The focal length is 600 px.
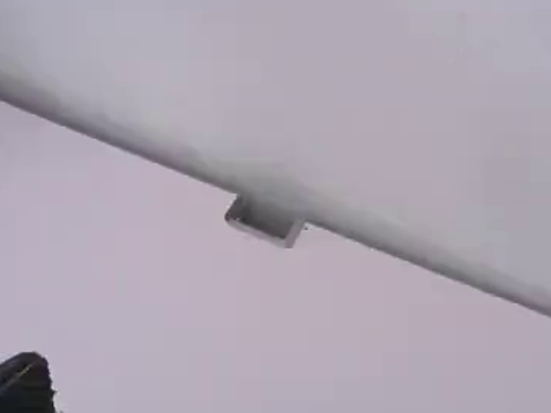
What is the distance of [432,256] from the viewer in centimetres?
51.2

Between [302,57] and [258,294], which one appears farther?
[258,294]

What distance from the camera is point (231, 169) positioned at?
557 millimetres

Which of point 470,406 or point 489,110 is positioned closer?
point 489,110

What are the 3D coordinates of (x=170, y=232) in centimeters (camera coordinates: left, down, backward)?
(8.7, 2.1, -52.0)

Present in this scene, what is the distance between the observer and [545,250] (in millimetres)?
446

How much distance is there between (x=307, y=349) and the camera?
0.455 m

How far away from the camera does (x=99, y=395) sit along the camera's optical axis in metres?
0.437

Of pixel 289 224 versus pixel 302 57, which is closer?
pixel 302 57

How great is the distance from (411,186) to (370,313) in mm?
105

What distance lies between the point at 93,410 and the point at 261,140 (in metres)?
0.237

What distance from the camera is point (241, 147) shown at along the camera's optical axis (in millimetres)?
527

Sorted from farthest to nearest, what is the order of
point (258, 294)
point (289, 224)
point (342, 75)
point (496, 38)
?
point (289, 224), point (258, 294), point (342, 75), point (496, 38)

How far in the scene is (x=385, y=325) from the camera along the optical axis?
18.35 inches

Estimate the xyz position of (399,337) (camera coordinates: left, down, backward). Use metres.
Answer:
(-0.095, 0.100, -0.460)

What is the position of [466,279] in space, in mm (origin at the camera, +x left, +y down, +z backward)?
(-166, 64, -514)

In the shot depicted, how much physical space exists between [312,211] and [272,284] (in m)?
0.086

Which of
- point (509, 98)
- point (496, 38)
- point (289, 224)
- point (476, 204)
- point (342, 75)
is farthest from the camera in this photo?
point (289, 224)

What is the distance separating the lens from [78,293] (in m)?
0.485

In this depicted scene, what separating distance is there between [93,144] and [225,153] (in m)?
0.130

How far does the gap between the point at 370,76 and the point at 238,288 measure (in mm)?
198

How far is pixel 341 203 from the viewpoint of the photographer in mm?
519

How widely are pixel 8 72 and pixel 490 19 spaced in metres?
0.478
